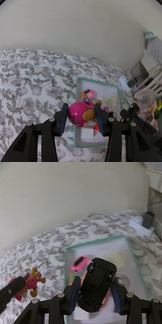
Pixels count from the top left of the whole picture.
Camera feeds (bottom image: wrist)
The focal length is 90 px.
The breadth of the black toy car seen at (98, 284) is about 32 millimetres.
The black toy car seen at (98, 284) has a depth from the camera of 99 millimetres.
